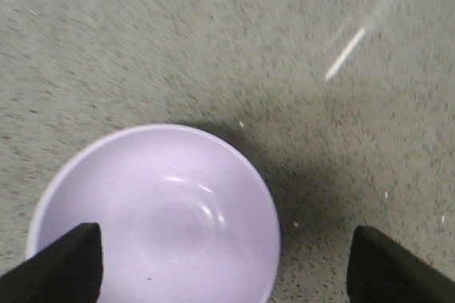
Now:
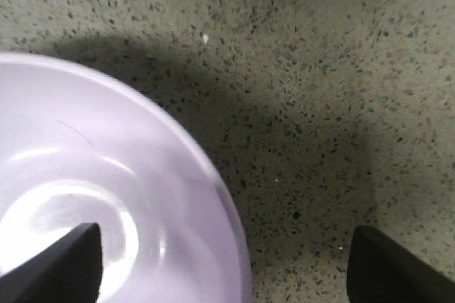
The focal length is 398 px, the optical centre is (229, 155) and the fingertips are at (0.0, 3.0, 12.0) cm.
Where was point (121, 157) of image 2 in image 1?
[204, 182]
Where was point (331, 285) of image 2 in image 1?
[319, 268]
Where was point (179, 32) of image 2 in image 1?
[227, 121]
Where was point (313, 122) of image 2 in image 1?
[303, 170]
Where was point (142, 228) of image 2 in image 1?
[215, 225]
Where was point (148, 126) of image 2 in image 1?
[222, 158]
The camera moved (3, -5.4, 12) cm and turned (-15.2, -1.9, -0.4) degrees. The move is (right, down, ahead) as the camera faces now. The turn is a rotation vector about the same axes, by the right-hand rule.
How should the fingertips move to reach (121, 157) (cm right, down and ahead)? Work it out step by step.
In image 1: (204, 182)
Lens distortion: small
Corrected for the turn = (204, 182) rotated by (15.2, 1.9, 0.4) degrees = (217, 75)
Parallax in x = 217 − 121 = 96 px
Pixels from centre = 217 − 229 = -12 px
Depth = (focal length × move right − pixels from centre × move ahead) / parallax = (398 × 3 − (-12) × 12) / 96 = (1194 − (-144)) / 96 = 1338 / 96 = 13.9 cm
Right of the camera = (x − centre x) × depth / focal length = (121 − 229) × 13.9 / 398 = -3.8 cm
Down from the camera = (y − centre y) × depth / focal length = (157 − 155) × 13.9 / 398 = 0.1 cm
From the fingertips = (right, down, depth) − fingertips = (-3.8, 0.1, 13.9) − (0.0, 3.0, 12.0) = (-3.8, -2.9, 1.9) cm
Would closing now pinch that exact spot? no
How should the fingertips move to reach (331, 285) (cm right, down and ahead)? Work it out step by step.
In image 1: (319, 268)
Lens distortion: small
Corrected for the turn = (319, 268) rotated by (15.2, 1.9, 0.4) degrees = (329, 161)
Parallax in y = 161 − 285 = -124 px
Pixels from centre = 161 − 155 = 6 px
Depth = (focal length × move down − pixels from centre × move ahead) / parallax = (398 × (-5.4) − 6 × 12) / (-124) = (-2149.2 − 72) / (-124) = -2221.2 / (-124) = 17.9 cm
Right of the camera = (x − centre x) × depth / focal length = (331 − 229) × 17.9 / 398 = 4.6 cm
Down from the camera = (y − centre y) × depth / focal length = (285 − 155) × 17.9 / 398 = 5.8 cm
From the fingertips = (right, down, depth) − fingertips = (4.6, 5.8, 17.9) − (0.0, 3.0, 12.0) = (4.6, 2.8, 5.9) cm
Would closing now pinch that exact spot? no
